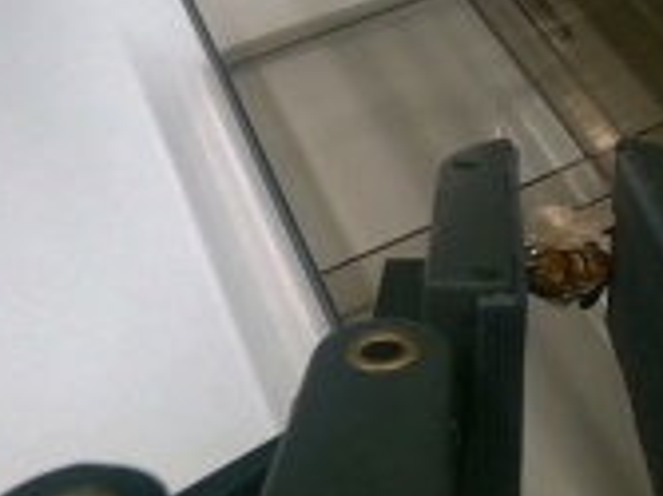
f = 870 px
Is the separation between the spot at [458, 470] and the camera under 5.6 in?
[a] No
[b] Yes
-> b
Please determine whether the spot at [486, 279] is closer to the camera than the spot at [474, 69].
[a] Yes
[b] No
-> a
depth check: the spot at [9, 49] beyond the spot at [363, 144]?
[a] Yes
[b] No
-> a
